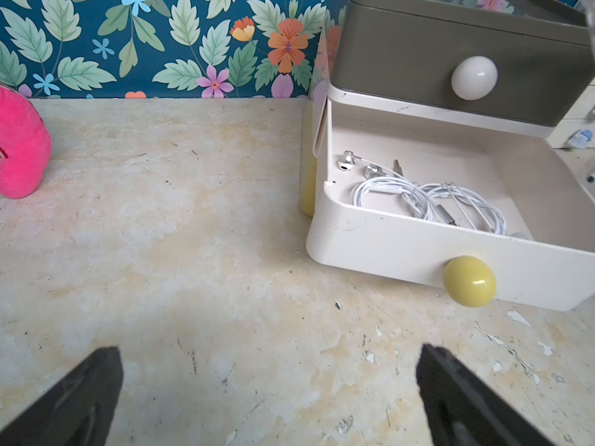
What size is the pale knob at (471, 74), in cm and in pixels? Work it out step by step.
Real span ≈ 2.9 cm
Opposite edges: (459, 63), (489, 92)
Span in the image = √((489 − 459)² + (92 − 63)²) = 42 px
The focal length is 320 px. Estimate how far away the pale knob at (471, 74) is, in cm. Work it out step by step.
Depth = focal length × real span / span in the image = 320 × 2.9 / 42 = 22.1 cm
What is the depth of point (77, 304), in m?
0.259
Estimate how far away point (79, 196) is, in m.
0.340
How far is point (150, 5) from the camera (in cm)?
46.0
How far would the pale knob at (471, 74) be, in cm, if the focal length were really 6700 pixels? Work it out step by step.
Depth = focal length × real span / span in the image = 6700 × 2.9 / 42 = 462.6 cm
